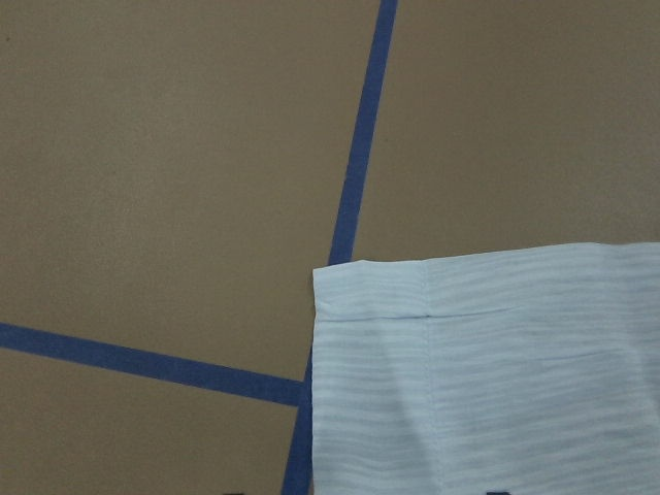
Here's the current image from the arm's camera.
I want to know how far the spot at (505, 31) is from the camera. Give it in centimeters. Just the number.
26.9
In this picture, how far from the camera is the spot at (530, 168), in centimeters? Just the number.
23.2
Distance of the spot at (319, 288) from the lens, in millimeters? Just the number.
205
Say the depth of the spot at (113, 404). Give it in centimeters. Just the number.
19.0
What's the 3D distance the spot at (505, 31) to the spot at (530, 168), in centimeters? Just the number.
9.1
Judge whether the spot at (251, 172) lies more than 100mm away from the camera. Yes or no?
yes
